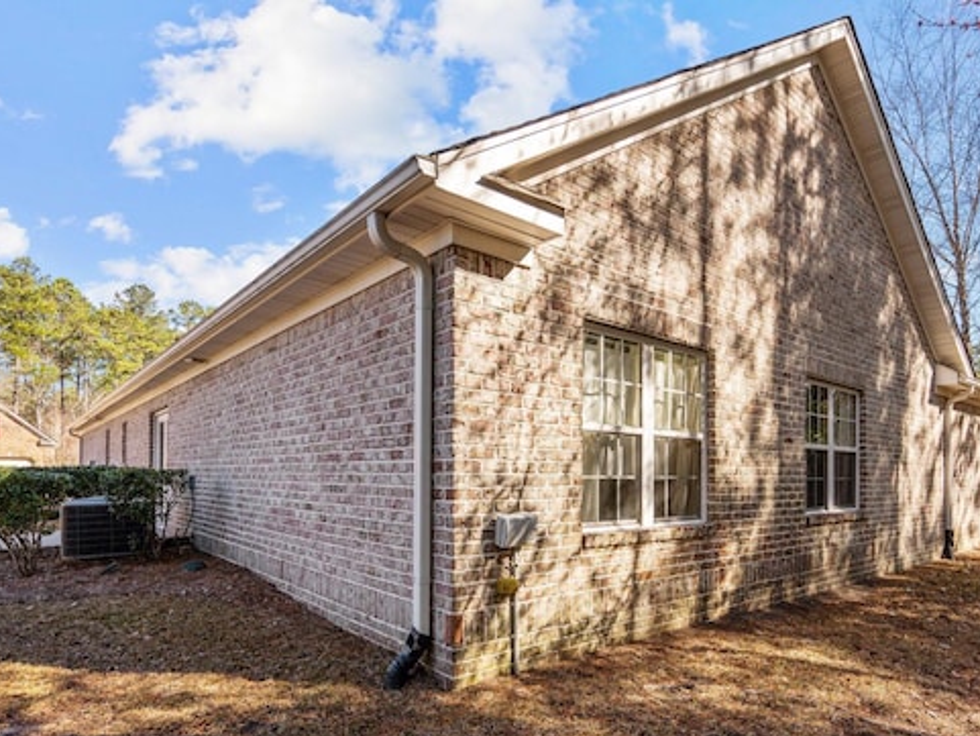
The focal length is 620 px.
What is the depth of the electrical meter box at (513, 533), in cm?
414.1
